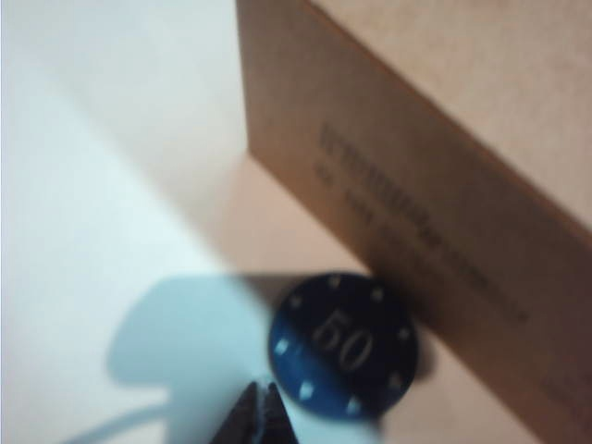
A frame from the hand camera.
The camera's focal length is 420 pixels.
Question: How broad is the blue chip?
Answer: 3.8 cm.

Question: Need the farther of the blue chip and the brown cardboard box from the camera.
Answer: The blue chip.

